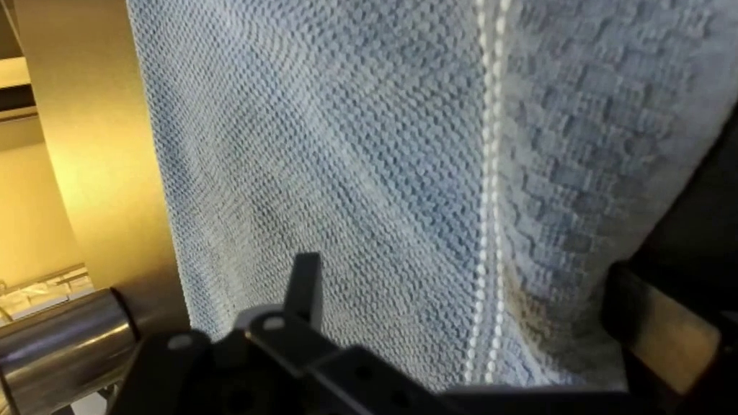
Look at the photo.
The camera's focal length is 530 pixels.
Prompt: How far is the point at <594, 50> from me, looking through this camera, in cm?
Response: Close to 13 centimeters.

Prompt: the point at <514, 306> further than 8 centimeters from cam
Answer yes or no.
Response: yes

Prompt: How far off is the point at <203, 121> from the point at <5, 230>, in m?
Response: Roughly 3.21 meters.

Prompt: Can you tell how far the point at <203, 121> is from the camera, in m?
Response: 0.32 meters from the camera.

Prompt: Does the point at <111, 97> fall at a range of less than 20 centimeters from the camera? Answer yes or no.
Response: no

